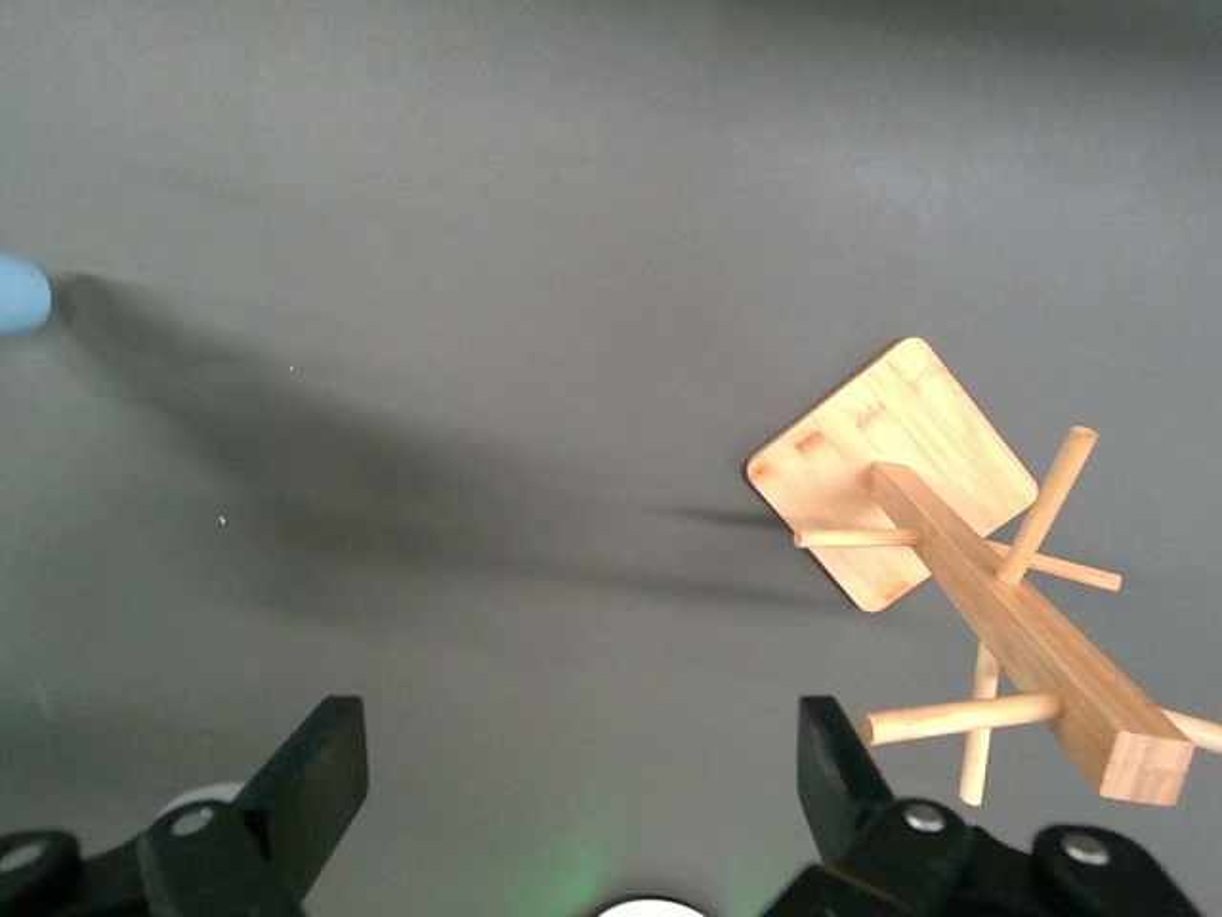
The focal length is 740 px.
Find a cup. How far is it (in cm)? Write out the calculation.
Pixel: (16, 297)
Endpoints: (26, 260), (26, 333)
Size in the image = 333 - 260 = 73 px
Real size: about 5.7 cm
Distance = focal length * real size / size in the image = 740 * 5.7 / 73 = 57.8 cm
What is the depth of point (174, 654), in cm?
66.4
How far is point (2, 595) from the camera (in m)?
0.666
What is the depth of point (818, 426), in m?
0.547
